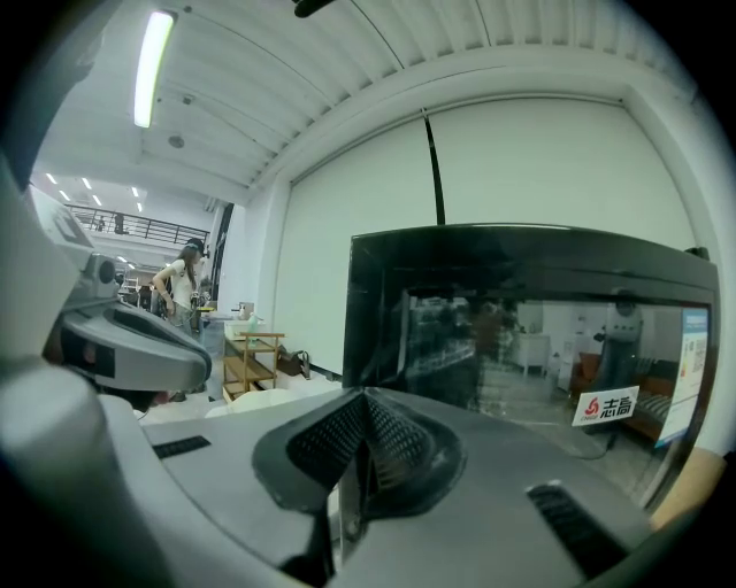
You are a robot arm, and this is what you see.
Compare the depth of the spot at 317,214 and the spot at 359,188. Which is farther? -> the spot at 317,214
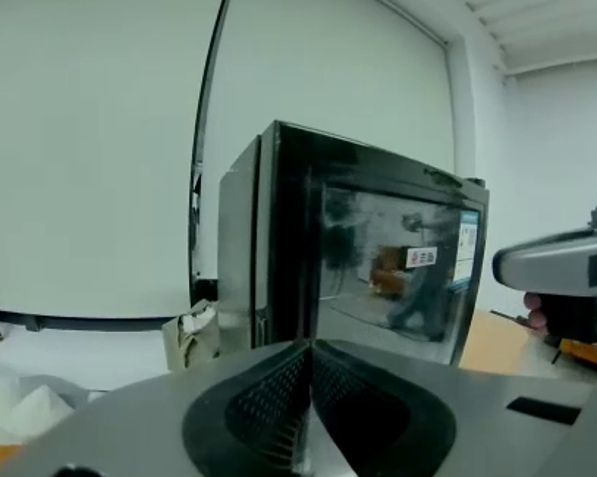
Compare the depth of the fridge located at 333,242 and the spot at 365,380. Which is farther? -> the fridge located at 333,242
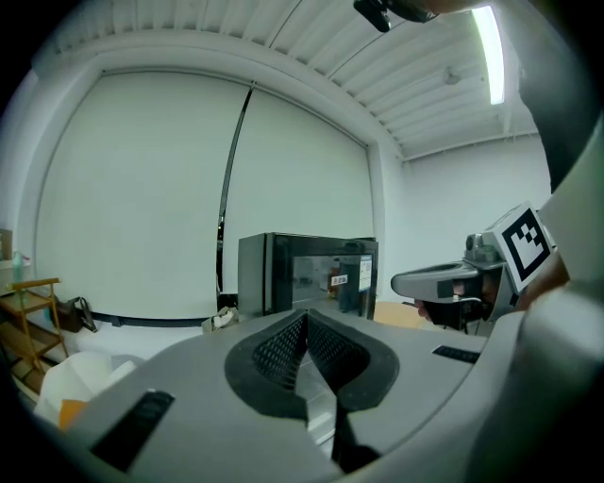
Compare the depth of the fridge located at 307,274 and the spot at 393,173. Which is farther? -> the spot at 393,173
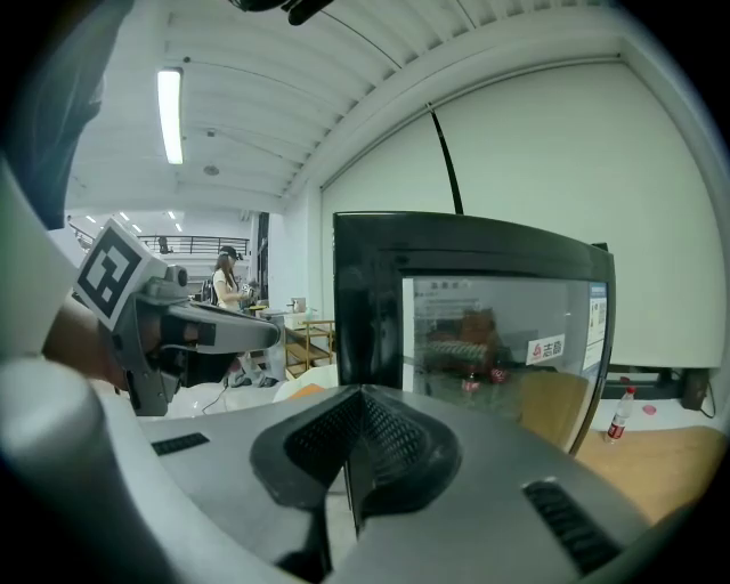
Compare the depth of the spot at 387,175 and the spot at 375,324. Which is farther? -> the spot at 387,175
